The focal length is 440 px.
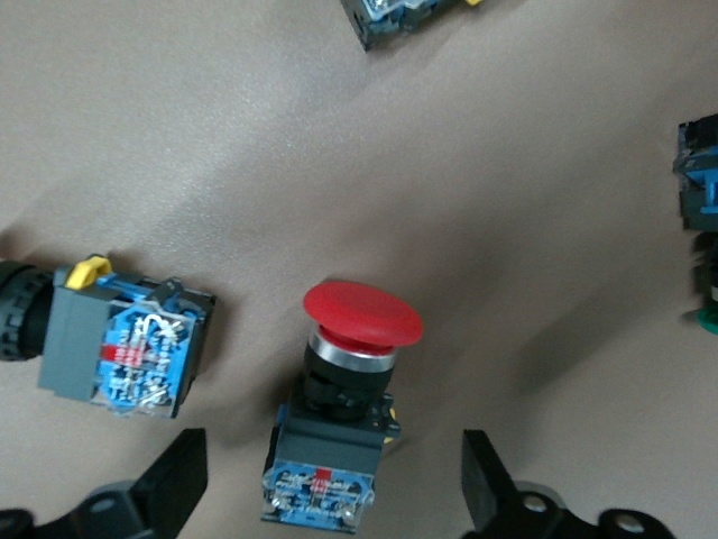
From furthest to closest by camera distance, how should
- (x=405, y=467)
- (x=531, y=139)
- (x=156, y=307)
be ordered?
(x=405, y=467) → (x=531, y=139) → (x=156, y=307)

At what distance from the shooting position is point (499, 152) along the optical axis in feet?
0.501

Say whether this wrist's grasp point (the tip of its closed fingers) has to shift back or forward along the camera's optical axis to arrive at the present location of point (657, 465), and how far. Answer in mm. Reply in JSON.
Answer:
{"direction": "forward", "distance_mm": 21}

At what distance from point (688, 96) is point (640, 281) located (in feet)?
0.225

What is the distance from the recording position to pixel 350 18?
0.450 ft

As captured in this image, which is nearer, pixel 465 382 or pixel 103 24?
pixel 103 24

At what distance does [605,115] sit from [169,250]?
0.160 m

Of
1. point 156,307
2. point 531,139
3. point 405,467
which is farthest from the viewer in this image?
point 405,467

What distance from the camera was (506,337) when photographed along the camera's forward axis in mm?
167

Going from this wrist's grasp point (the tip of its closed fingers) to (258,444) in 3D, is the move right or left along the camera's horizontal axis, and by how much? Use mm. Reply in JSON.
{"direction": "left", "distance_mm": 30}

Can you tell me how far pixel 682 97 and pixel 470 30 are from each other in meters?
0.082

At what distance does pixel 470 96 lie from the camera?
148 mm

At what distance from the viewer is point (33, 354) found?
128mm

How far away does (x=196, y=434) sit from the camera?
0.475 ft

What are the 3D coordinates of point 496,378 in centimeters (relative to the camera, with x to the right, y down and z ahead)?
(5.3, 4.1, 17.0)

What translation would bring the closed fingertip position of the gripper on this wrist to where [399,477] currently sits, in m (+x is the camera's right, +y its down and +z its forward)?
(0.025, 0.020, 0.011)

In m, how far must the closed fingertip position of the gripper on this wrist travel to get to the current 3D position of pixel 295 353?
0.036

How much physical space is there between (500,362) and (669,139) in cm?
10.2

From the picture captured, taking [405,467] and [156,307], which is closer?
[156,307]

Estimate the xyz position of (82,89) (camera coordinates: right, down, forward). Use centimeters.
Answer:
(-8.9, -5.9, 13.6)

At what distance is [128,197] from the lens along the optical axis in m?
0.144

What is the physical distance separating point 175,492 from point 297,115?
0.123m

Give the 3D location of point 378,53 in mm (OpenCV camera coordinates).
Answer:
(5, -73, 143)

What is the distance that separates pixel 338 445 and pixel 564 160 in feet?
0.414

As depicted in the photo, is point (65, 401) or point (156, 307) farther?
point (65, 401)

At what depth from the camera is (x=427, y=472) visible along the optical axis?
0.176m

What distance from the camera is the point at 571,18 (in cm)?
14.6
